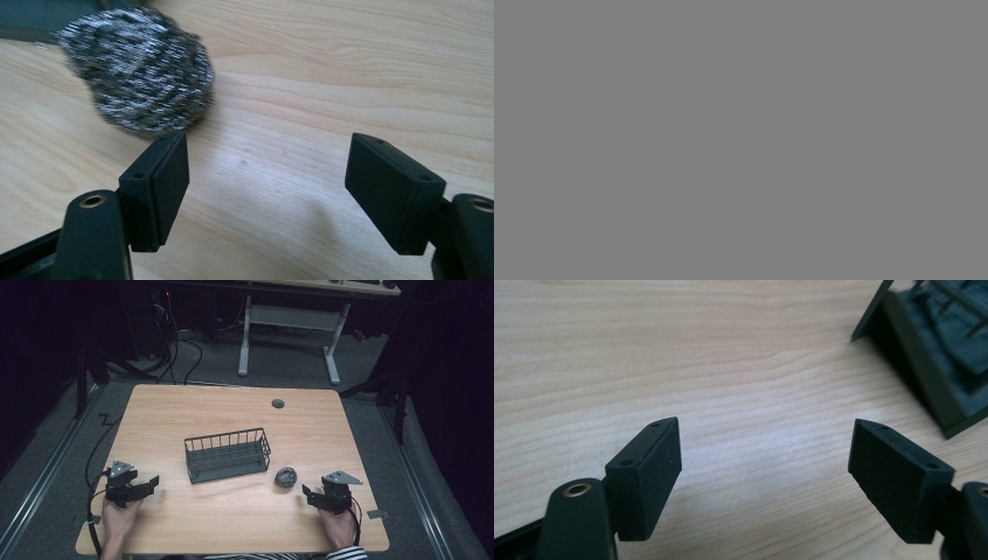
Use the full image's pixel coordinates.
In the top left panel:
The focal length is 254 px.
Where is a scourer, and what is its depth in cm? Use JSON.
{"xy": [140, 75], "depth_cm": 11.0}
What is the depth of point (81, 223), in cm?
5.6
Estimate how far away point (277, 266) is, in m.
0.113
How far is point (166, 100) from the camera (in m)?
0.118
